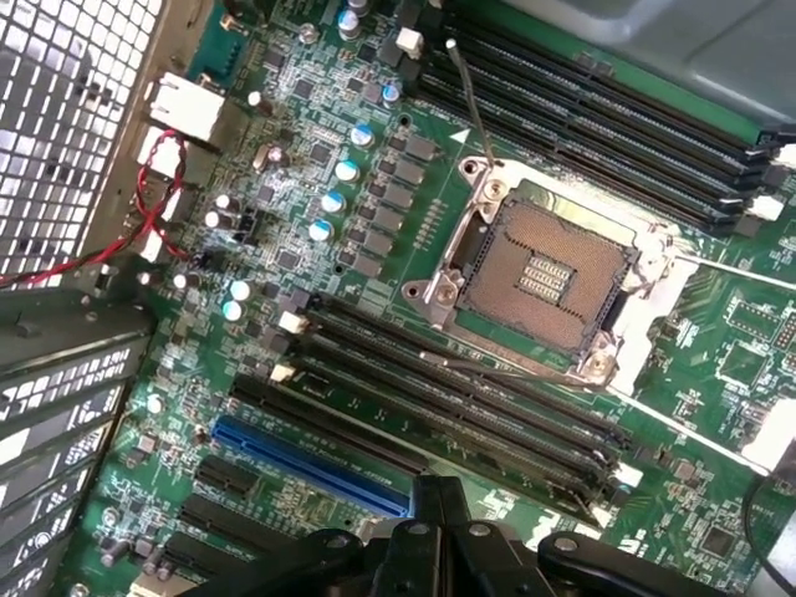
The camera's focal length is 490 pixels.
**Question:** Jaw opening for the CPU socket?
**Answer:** 0.087 m.

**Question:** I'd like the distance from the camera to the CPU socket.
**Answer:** 0.203 m.

